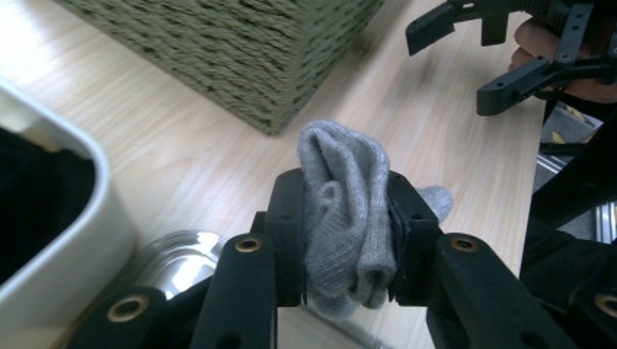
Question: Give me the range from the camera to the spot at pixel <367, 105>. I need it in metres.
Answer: 0.264m

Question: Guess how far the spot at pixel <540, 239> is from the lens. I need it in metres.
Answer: 0.317m

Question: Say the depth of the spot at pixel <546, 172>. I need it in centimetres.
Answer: 114.9cm

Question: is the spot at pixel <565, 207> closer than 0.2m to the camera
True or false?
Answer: false

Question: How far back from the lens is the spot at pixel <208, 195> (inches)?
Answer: 7.8in

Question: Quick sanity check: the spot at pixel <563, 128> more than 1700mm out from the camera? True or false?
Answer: false

